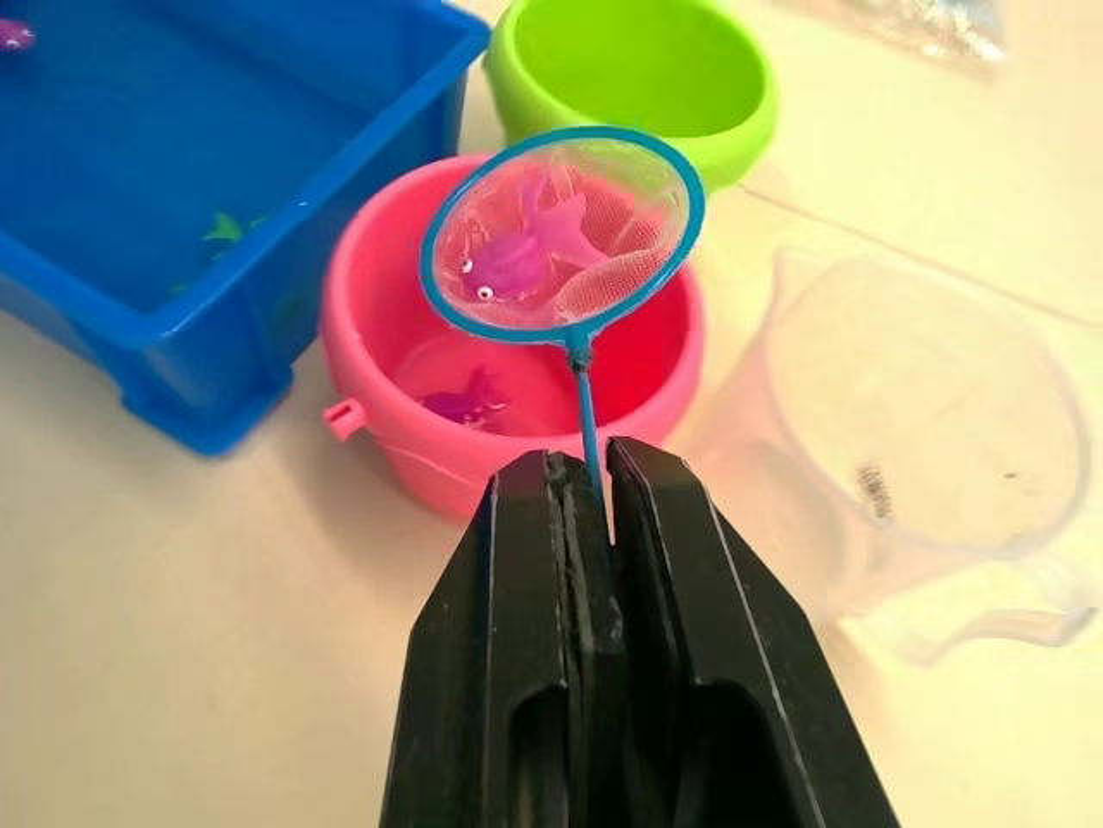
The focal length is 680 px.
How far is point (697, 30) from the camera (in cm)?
28.9
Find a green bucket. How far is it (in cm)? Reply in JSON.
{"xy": [629, 71], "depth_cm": 30.7}
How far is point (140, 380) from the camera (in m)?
0.212
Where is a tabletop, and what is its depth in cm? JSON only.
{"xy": [209, 637], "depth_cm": 21.3}
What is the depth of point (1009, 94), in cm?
43.5
